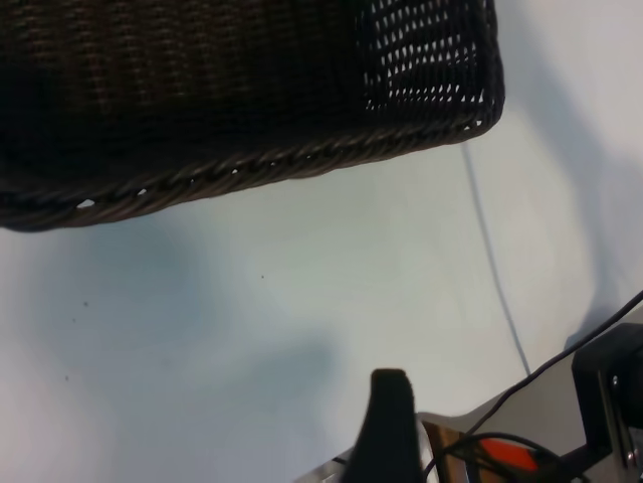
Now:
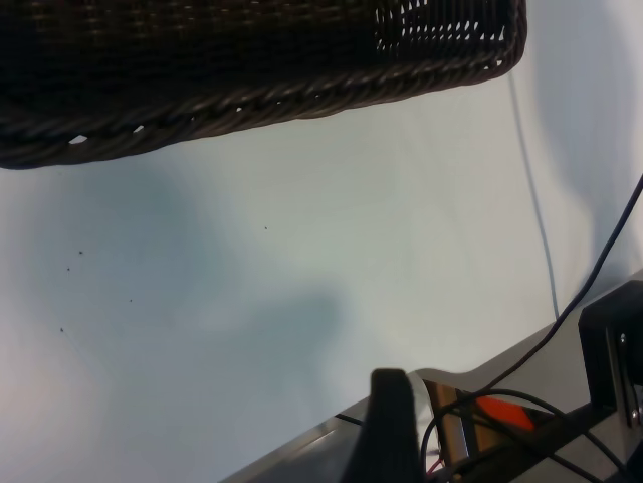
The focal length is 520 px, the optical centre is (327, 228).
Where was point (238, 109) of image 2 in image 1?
[234, 171]
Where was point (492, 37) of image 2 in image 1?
[472, 99]
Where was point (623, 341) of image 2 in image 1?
[616, 383]
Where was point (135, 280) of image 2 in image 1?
[134, 331]
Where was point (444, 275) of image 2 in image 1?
[436, 321]
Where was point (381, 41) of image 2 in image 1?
[370, 102]
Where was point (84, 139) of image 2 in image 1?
[92, 203]
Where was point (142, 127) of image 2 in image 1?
[144, 191]
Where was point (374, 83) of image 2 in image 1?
[360, 145]
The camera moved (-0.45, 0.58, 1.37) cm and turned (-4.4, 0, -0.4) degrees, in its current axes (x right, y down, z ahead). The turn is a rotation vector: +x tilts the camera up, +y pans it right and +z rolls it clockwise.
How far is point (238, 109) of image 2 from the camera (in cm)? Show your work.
Match in image 1: (234, 171)
Lens distortion: small
Corrected for the turn = (234, 171) rotated by (4.4, 0, 0.4) degrees = (233, 130)
Shift in y = 130 - 109 = 21 px
Pixels from centre = 130 - 228 = -98 px
Depth = (focal length · move down - pixels from centre · move ahead) / shift = (520 · 0.58 - (-98) · 1.37) / 21 = (301.6 - (-134.26)) / 21 = 435.86 / 21 = 20.8 cm
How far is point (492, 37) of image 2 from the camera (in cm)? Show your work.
Match in image 1: (472, 99)
Lens distortion: small
Corrected for the turn = (472, 99) rotated by (4.4, 0, 0.4) degrees = (476, 57)
Shift in y = 57 - 37 = 20 px
Pixels from centre = 57 - 228 = -171 px
Depth = (focal length · move down - pixels from centre · move ahead) / shift = (520 · 0.58 - (-171) · 1.37) / 20 = (301.6 - (-234.27)) / 20 = 535.87 / 20 = 26.8 cm
